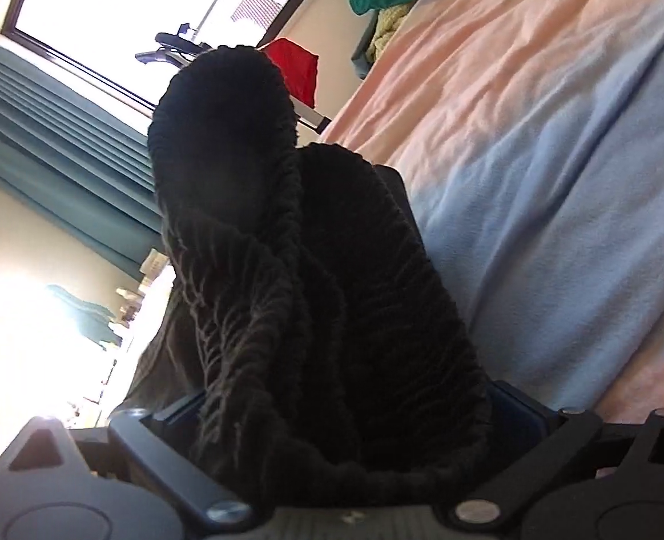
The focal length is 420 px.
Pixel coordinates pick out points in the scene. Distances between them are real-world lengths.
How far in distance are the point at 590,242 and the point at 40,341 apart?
2.00m

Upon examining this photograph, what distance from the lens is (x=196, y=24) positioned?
1.64m

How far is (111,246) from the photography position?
80.81 inches

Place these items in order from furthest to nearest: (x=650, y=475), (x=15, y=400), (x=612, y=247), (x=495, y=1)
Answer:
(x=15, y=400), (x=495, y=1), (x=612, y=247), (x=650, y=475)

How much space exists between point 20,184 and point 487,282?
243.2 centimetres

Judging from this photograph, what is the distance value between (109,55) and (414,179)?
2.09 meters

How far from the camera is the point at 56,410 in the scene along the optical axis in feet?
4.31

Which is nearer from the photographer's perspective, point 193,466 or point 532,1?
point 193,466

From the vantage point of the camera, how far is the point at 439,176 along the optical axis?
0.29 metres

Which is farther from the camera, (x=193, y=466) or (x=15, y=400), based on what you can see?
(x=15, y=400)

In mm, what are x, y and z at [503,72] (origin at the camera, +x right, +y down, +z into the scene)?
(125, -148, 275)

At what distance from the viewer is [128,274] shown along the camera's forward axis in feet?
6.95

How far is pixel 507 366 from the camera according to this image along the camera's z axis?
154 millimetres

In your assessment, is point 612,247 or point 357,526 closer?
point 357,526

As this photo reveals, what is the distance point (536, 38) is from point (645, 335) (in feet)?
0.83

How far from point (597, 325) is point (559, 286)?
0.101 ft

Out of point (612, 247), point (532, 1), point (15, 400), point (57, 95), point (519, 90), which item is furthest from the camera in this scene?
point (57, 95)

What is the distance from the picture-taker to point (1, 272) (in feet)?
5.24

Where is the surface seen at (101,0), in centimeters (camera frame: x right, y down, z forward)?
(-112.9, -130.7, 152.9)

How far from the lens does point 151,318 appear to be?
159.9 centimetres

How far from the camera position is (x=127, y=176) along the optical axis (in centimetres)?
182.2

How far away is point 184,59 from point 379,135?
95.5cm

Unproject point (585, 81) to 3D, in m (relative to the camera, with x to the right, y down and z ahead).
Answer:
(0.143, -0.111, 0.196)
